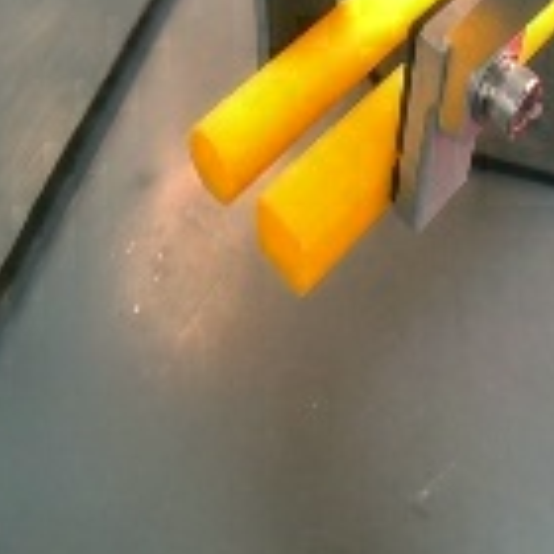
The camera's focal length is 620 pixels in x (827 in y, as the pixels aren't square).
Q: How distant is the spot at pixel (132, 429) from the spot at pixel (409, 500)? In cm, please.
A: Roughly 9.9 centimetres.
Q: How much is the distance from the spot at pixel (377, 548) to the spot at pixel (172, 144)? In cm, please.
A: That's roughly 16.4 centimetres.
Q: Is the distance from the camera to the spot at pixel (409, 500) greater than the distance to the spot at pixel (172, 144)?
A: No
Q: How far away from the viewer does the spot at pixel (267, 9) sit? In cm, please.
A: About 13.3 centimetres.
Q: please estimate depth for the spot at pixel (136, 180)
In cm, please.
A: Approximately 28.0 centimetres.
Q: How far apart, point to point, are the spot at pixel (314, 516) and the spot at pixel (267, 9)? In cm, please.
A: 12.7 centimetres
